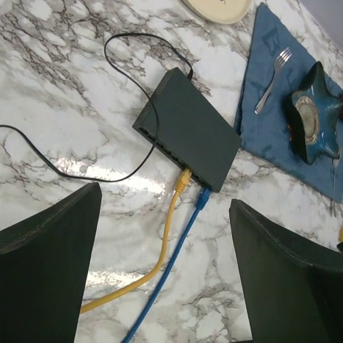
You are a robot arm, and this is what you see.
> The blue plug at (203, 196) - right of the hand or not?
yes
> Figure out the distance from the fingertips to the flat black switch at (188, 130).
The gap from the gripper tips to the flat black switch at (188, 130) is around 25.0 centimeters.
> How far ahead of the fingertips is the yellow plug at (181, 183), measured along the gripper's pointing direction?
To be level with the yellow plug at (181, 183), the gripper must still advance 15.6 centimeters.
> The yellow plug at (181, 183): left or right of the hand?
Compared with the jaws, the yellow plug at (181, 183) is off to the right.
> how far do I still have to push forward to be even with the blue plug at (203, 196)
The gripper's remaining advance to be level with the blue plug at (203, 196) is 15.5 centimeters.
